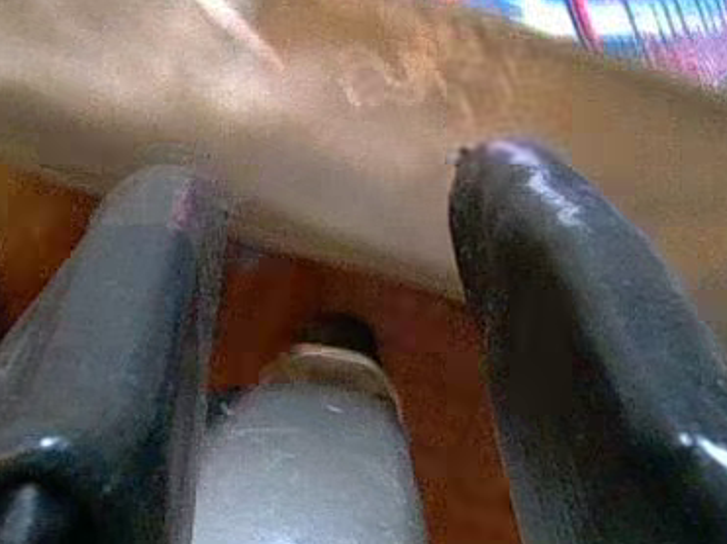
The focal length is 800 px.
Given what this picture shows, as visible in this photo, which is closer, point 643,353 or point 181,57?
point 643,353

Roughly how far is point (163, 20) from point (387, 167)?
0.249ft

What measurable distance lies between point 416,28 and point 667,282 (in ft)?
0.517

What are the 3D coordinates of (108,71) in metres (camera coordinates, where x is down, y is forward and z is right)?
(-0.059, 0.225, -0.075)

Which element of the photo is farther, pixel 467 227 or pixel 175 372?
pixel 467 227

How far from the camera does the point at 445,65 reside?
21.4 centimetres

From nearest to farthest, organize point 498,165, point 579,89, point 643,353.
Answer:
point 643,353 → point 498,165 → point 579,89

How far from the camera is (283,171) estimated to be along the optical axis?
0.771 ft

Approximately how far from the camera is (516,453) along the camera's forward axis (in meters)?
0.079

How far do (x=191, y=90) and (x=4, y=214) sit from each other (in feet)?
1.650

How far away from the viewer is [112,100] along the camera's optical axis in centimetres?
22.8

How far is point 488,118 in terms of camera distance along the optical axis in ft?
0.722

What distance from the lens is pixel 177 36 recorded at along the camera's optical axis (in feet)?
0.713

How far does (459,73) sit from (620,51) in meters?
0.041

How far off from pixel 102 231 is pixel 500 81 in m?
0.163

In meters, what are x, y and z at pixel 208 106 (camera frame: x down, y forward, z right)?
(-0.048, 0.226, -0.046)

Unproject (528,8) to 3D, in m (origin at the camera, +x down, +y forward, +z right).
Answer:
(-0.068, 0.203, 0.042)

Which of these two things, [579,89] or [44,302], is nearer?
[44,302]

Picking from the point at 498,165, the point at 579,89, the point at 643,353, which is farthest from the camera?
the point at 579,89

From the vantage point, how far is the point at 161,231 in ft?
0.233

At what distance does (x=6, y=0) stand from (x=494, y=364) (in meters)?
0.197

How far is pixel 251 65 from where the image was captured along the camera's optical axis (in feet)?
0.717

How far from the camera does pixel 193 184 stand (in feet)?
0.270
